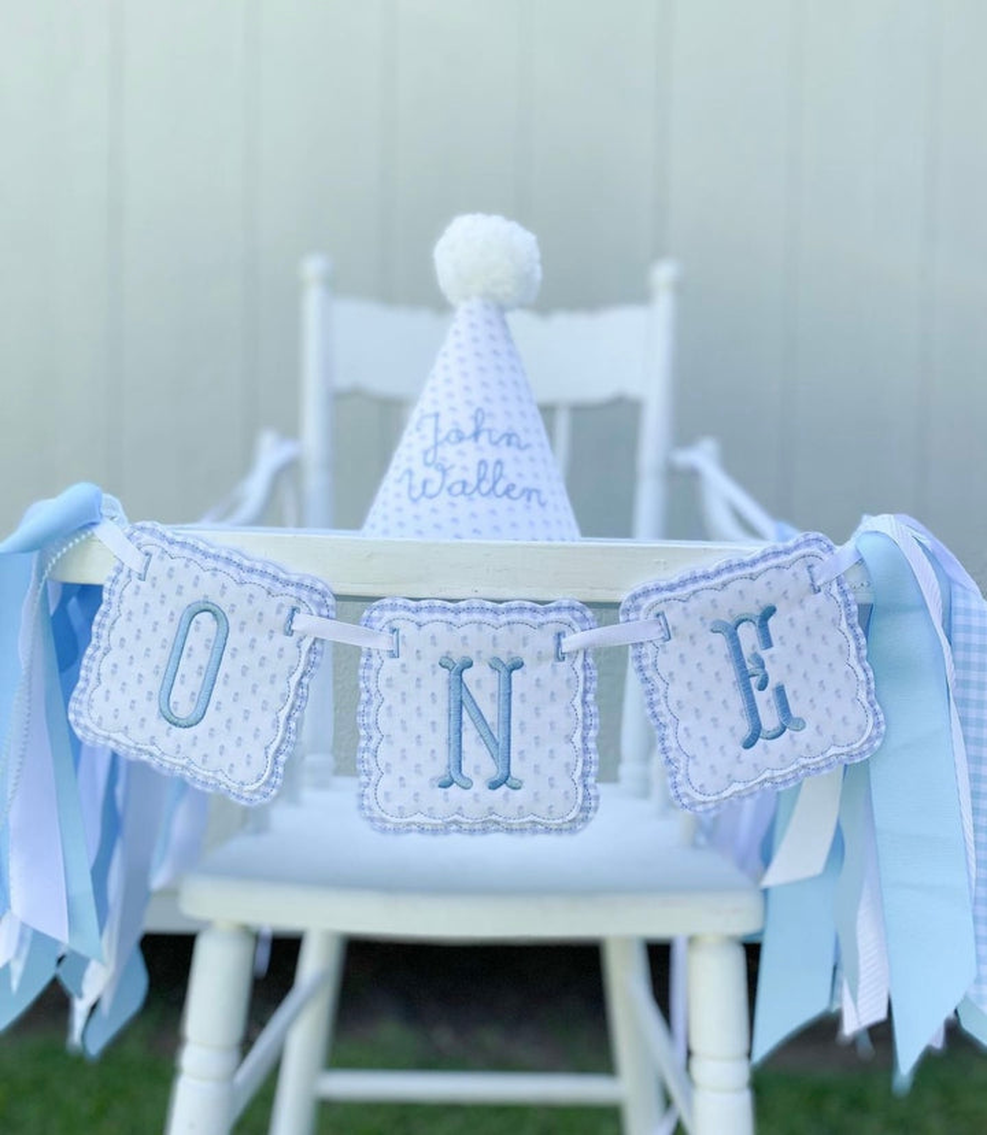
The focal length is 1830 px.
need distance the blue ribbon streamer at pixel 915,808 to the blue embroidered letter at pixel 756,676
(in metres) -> approx 0.116 m
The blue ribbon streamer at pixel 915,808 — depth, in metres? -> That's 0.998 m.
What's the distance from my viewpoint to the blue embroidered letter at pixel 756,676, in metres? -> 0.980 m, roughly.
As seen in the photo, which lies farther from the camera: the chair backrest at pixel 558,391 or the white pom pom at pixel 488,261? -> I'd go with the chair backrest.
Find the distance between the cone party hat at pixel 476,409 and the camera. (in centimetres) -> Around 122.5 cm.
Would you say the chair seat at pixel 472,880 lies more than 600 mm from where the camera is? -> Yes.
